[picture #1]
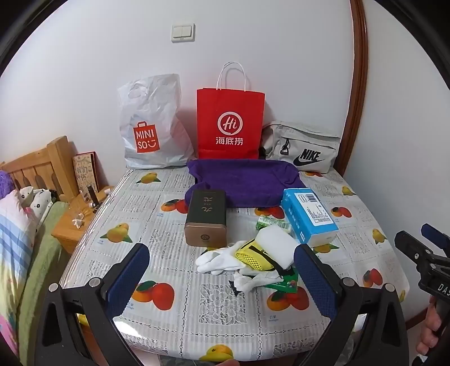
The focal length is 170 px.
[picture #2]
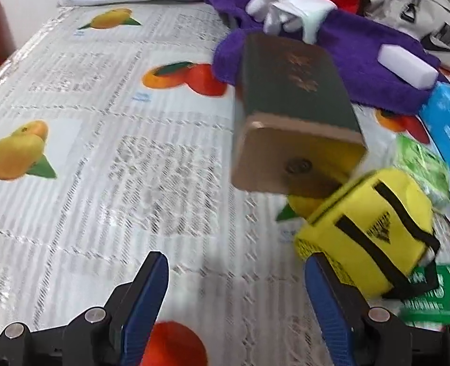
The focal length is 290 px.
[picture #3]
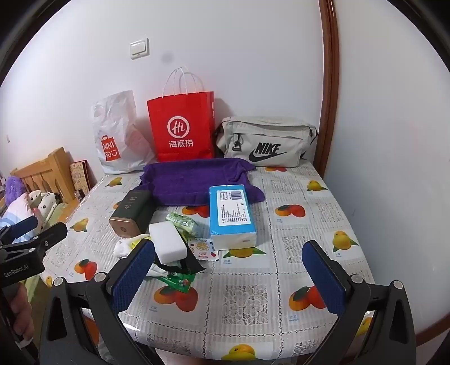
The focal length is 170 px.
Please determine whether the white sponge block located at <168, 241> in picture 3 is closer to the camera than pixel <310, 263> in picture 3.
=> no
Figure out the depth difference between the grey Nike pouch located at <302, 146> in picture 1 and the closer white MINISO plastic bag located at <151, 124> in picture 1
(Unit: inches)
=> Roughly 4.8 in.
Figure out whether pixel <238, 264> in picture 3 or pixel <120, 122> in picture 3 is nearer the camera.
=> That's pixel <238, 264> in picture 3.
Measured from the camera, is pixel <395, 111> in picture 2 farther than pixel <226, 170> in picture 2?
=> yes
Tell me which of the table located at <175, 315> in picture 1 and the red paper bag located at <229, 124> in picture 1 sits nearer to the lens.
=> The table.
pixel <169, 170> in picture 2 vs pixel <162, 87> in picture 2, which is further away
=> Pixel <162, 87> in picture 2 is the farther one.
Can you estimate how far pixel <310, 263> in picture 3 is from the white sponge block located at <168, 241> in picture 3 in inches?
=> Around 10.1 in.
